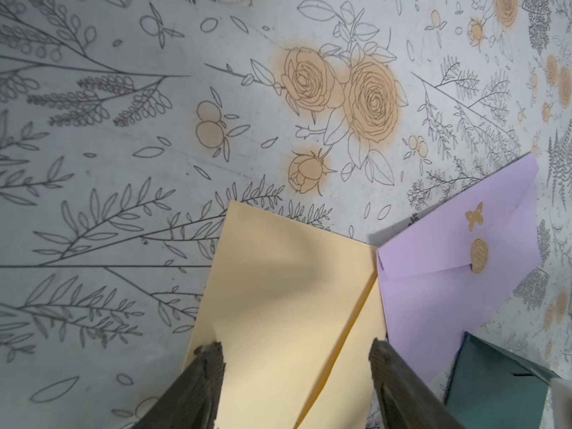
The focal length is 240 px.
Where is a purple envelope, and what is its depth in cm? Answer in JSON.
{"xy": [439, 300], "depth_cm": 17.1}
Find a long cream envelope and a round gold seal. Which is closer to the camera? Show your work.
Long cream envelope: at (292, 313), depth ≈ 11.4 cm
Round gold seal: at (480, 247), depth ≈ 19.3 cm
Comparison: 11.4 < 19.3
Closer to the camera: long cream envelope
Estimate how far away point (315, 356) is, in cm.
12.2
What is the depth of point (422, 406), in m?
0.062
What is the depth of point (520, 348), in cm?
24.7
